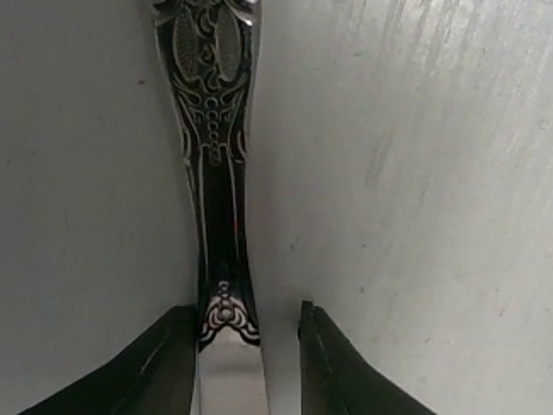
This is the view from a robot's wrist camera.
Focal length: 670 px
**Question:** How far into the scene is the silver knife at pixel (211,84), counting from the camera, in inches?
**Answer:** 4.8

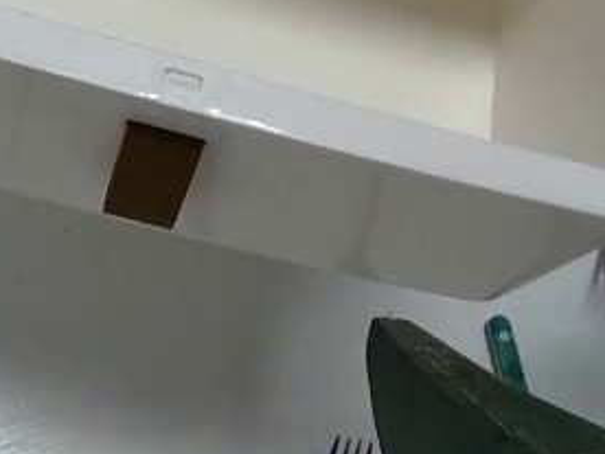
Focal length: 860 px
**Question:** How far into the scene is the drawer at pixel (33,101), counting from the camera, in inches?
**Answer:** 8.2

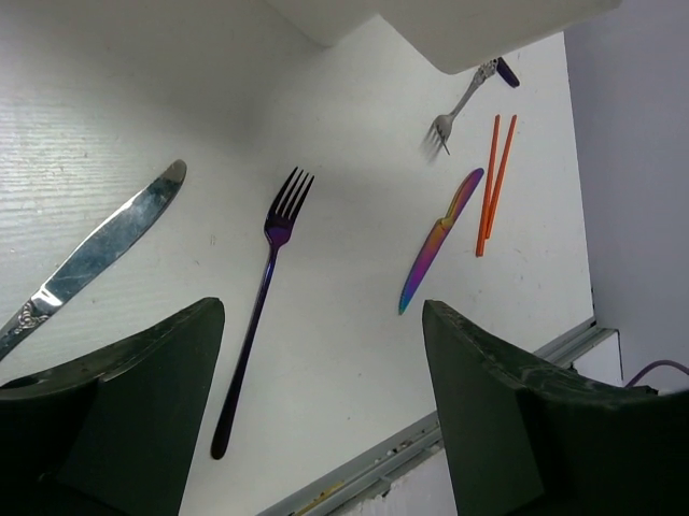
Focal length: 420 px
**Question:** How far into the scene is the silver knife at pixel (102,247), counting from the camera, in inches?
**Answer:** 9.7

